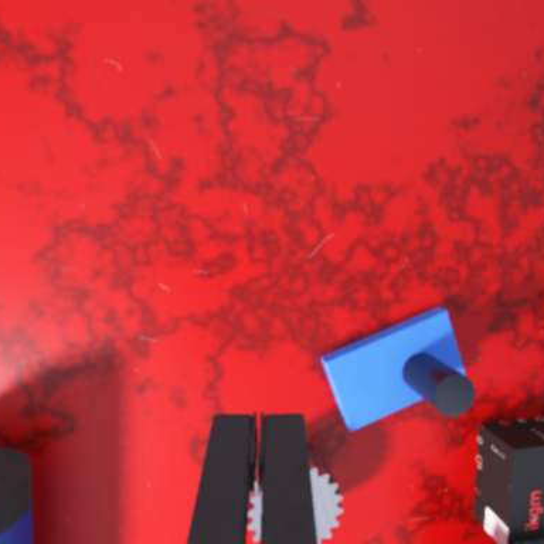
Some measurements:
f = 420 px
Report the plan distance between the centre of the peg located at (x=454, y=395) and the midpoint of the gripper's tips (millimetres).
97
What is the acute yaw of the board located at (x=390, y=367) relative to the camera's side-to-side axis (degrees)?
20
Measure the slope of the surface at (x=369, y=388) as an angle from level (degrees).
0
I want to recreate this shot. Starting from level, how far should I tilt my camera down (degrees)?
78
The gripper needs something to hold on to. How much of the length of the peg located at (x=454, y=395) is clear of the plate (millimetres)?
31
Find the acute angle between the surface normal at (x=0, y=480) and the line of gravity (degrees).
90
